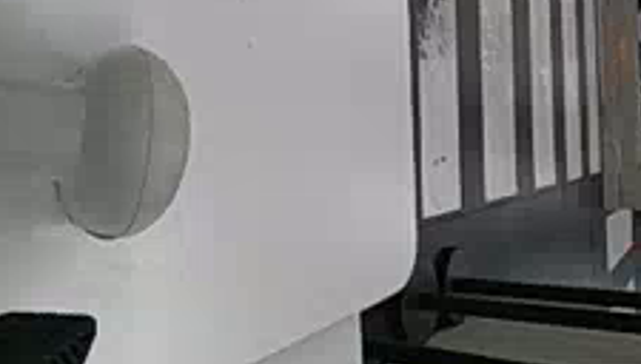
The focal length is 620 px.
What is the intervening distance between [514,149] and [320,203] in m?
3.21

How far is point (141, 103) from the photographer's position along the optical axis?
0.20 m

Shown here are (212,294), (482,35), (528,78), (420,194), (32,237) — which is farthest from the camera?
(528,78)

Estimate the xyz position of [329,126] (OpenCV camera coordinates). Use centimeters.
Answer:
(0.6, -3.8, 41.8)

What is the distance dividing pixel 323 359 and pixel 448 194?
2183 millimetres

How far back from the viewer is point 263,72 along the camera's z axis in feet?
1.18

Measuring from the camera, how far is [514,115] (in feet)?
11.26

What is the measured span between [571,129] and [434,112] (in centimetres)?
265.5

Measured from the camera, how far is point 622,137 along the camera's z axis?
20.864 feet

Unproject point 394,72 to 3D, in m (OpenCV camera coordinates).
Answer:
(0.060, -0.090, 0.499)

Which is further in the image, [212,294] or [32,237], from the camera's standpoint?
[212,294]

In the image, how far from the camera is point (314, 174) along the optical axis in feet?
1.32

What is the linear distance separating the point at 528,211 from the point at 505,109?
730 mm

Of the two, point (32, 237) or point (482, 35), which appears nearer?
point (32, 237)

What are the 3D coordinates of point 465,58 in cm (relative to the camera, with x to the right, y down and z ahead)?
(66.5, -56.9, 278.9)

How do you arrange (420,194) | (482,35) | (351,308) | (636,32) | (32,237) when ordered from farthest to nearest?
(636,32) > (482,35) > (420,194) > (351,308) > (32,237)

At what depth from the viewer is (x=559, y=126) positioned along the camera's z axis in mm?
4391

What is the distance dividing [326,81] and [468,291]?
7.579 feet

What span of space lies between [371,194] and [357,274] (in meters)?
0.06

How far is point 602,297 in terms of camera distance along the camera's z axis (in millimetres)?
2298

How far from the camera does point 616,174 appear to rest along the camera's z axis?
607.2cm

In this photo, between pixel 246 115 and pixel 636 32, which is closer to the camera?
pixel 246 115

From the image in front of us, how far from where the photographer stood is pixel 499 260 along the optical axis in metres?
3.22
